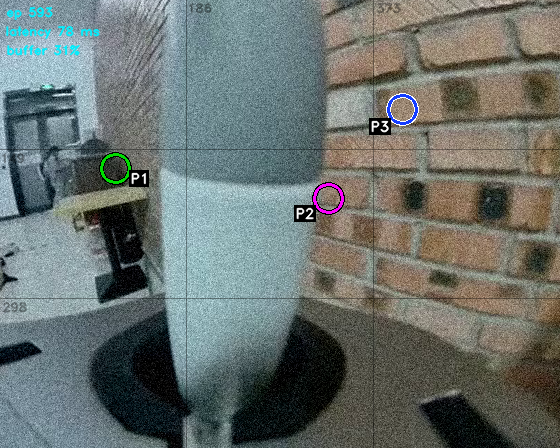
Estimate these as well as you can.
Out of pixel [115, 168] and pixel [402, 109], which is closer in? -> pixel [402, 109]
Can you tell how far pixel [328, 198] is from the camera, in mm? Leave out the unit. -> 355
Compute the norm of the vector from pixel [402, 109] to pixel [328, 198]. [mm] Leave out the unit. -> 173
